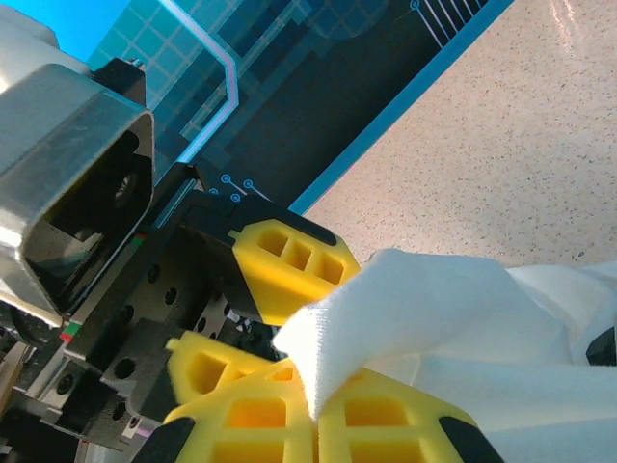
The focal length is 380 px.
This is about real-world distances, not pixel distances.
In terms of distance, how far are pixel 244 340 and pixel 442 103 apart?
17.99 inches

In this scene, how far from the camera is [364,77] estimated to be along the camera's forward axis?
2.218 feet

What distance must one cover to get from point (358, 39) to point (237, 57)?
0.681ft

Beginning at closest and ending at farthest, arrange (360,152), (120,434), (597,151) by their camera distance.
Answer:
(120,434) < (597,151) < (360,152)

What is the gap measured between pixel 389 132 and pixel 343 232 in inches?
7.84

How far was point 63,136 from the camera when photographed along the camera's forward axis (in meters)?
0.071

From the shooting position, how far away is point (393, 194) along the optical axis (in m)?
0.549

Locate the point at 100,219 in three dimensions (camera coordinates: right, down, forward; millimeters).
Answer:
(-54, -4, 96)

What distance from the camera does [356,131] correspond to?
0.724 meters

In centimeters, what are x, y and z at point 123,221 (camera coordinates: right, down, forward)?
(-5.7, -0.4, 11.5)

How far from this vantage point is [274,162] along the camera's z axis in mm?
709

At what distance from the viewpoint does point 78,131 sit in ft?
0.240

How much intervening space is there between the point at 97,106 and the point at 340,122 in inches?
26.13

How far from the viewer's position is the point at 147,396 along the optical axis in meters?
0.103

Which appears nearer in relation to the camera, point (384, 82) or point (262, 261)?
point (262, 261)

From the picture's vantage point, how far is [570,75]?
44.4 cm

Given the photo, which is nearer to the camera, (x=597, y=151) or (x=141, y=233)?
(x=141, y=233)

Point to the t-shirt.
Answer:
[453,318]
